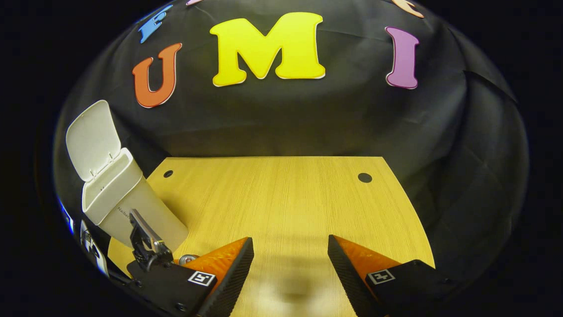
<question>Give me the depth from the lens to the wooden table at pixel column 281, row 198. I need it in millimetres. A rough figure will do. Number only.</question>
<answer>466</answer>
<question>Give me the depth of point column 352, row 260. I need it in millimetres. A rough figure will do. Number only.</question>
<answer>87</answer>
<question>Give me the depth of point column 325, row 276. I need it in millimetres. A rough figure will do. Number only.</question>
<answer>248</answer>
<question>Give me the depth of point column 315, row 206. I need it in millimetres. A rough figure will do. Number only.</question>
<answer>432</answer>
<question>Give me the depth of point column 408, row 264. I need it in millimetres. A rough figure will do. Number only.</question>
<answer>54</answer>
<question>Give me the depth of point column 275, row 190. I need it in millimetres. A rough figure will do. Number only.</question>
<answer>499</answer>
